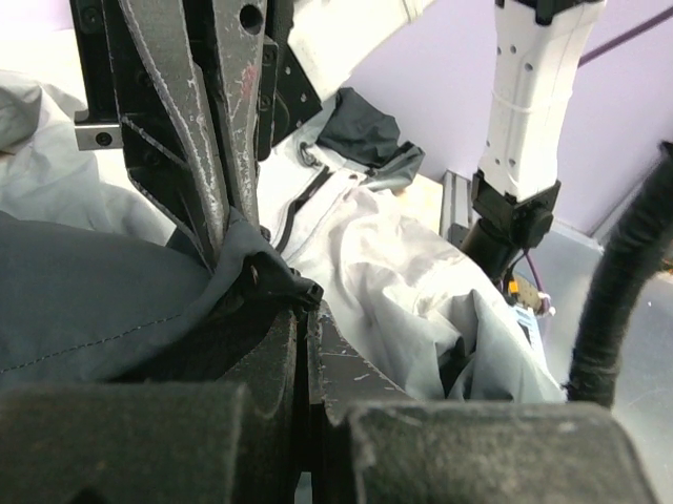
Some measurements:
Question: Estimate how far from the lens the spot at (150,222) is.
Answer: That's 0.42 m.

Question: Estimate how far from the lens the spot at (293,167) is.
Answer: That's 0.64 m.

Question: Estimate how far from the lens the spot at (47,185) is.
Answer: That's 0.39 m.

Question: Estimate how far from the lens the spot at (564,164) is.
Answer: That's 0.81 m.

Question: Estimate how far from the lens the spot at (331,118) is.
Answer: That's 0.75 m.

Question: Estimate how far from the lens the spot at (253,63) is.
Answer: That's 0.14 m.

